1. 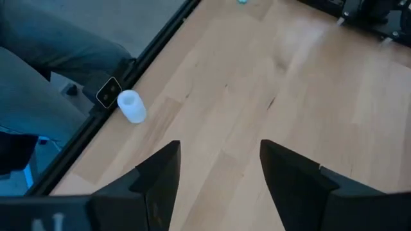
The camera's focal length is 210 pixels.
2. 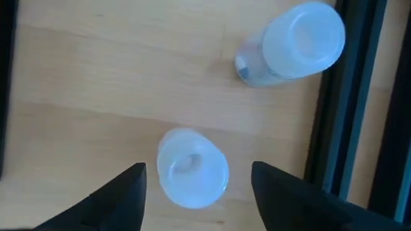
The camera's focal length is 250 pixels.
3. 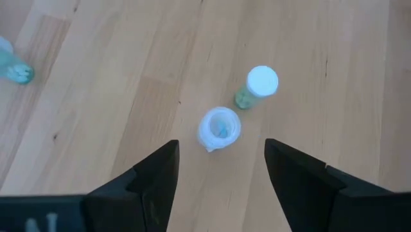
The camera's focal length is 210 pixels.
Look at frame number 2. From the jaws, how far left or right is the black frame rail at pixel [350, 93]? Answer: Right by 0.104 m.
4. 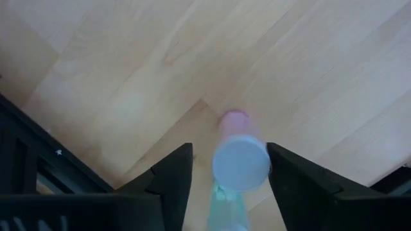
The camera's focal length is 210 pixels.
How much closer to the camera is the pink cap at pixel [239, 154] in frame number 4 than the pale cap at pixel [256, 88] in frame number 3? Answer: 0.084 m.
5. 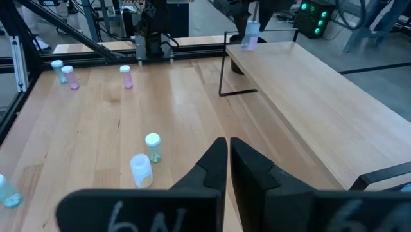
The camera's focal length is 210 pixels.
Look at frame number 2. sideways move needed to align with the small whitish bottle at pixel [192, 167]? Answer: Left by 0.004 m.
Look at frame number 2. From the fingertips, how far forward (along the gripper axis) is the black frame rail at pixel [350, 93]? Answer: Around 0.068 m.
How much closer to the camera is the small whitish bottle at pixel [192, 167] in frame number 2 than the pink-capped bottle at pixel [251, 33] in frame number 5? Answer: 0.360 m.
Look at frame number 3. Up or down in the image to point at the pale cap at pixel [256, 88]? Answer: Up.
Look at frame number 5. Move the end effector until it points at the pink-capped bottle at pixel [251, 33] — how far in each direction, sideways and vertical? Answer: Right by 0.093 m, up by 0.063 m.
